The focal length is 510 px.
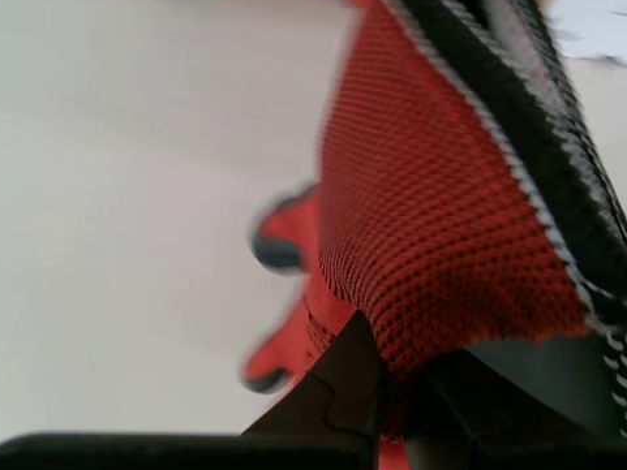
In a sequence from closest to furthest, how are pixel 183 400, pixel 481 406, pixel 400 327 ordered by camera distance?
pixel 481 406
pixel 400 327
pixel 183 400

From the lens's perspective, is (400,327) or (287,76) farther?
(287,76)

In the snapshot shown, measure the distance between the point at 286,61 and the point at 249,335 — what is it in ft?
0.679

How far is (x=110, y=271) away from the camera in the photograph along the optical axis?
36.3 centimetres

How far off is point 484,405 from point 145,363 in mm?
318

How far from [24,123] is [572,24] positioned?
40.4 centimetres

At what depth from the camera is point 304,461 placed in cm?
3.4

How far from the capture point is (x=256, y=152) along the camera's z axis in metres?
0.376

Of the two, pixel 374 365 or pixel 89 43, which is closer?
pixel 374 365

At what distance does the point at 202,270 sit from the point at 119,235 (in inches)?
2.63

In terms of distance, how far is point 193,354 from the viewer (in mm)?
342

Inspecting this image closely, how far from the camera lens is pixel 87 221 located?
37.2 cm

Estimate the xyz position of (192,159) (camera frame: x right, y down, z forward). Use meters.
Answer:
(-0.088, -0.055, 0.376)

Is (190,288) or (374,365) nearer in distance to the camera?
(374,365)

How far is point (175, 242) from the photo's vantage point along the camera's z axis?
1.189 feet

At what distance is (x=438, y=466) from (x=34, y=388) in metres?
0.351

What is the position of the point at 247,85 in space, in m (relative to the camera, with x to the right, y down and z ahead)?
(-0.050, -0.113, 0.386)

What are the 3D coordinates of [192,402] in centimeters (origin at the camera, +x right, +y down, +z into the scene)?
(-7.9, 11.0, 33.4)

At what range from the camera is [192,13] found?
0.400 meters

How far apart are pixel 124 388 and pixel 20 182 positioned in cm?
17.1

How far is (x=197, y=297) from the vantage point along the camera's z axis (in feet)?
1.156

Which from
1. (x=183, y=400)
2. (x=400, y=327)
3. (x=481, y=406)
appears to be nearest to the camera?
(x=481, y=406)

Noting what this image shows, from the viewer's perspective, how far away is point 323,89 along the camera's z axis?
15.01 inches
